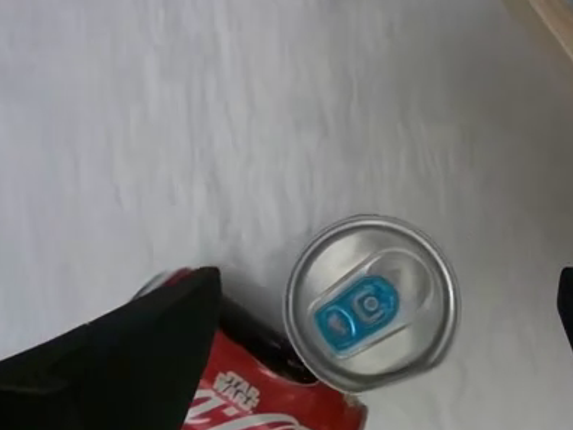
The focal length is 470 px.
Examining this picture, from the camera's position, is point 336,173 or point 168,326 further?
point 336,173

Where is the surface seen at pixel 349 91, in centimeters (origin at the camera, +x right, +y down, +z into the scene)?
(3.8, -7.3, 27.4)

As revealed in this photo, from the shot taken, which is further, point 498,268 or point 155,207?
point 155,207

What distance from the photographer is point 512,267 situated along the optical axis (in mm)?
259

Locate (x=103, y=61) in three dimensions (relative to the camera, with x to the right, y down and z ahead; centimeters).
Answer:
(-10.8, -9.2, 29.1)

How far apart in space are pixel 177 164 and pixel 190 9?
0.308 ft

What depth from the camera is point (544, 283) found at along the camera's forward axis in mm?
256

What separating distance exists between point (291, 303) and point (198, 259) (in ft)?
0.491

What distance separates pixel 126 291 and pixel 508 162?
0.771ft

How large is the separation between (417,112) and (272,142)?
0.087m

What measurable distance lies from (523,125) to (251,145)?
0.161 metres

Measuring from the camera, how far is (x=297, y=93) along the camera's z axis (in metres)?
0.277

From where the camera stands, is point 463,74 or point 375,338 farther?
point 463,74

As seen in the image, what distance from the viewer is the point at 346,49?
27.5 cm

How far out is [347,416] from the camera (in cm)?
21.5

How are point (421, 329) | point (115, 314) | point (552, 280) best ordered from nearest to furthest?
point (115, 314) → point (421, 329) → point (552, 280)

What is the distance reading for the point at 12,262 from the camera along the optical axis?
292mm

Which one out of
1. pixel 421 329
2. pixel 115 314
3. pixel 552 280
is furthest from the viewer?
pixel 552 280

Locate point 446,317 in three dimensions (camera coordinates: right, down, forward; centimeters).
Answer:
(4.7, 3.0, 13.4)

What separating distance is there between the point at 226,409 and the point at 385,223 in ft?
0.394

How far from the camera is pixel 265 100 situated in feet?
0.916

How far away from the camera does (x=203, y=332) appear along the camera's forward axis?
0.099 meters

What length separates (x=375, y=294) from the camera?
13.5cm
